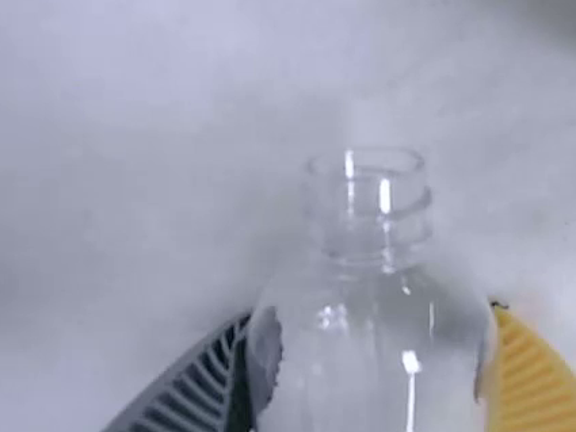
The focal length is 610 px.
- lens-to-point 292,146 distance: 0.11 metres
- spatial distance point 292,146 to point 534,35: 0.05 metres
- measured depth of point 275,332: 0.13 metres
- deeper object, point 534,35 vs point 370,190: point 370,190
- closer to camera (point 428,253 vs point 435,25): point 435,25
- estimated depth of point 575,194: 0.11 metres
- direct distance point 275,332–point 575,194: 0.07 metres
